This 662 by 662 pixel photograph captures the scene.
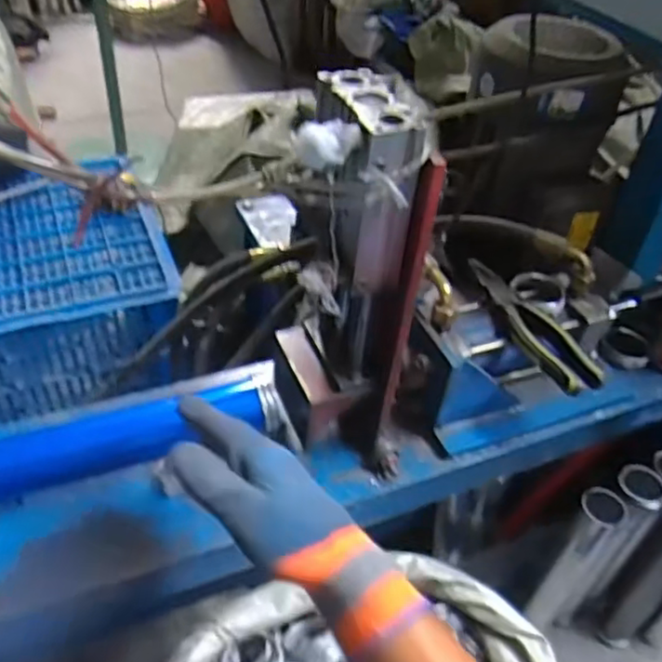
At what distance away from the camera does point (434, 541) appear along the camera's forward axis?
3.167 feet

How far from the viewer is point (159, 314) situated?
99.4 centimetres

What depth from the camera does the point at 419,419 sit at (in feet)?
2.086

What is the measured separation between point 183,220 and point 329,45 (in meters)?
1.224

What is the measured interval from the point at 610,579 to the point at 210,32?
7.837ft

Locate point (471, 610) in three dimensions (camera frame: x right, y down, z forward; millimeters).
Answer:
(133, 264, 603)

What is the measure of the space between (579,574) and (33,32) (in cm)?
185.5

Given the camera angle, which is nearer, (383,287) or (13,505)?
(383,287)

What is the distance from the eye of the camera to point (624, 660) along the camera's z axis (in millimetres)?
937

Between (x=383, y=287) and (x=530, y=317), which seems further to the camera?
(x=530, y=317)

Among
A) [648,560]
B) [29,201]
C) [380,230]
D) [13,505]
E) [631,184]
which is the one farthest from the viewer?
[29,201]

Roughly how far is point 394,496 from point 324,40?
2.044 m

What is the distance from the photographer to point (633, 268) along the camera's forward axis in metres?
0.768

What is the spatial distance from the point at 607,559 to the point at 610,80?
23.24 inches

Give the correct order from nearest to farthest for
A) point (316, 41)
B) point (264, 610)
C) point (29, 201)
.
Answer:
1. point (264, 610)
2. point (29, 201)
3. point (316, 41)

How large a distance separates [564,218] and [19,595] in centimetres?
67.9

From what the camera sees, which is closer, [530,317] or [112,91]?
[530,317]

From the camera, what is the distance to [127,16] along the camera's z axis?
8.074 feet

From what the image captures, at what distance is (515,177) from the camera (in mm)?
798

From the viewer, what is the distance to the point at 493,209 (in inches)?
32.55

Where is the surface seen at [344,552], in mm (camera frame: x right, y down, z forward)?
(8, 130, 375)

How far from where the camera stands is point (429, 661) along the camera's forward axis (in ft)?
1.123

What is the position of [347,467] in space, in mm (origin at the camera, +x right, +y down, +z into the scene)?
(16, 133, 623)
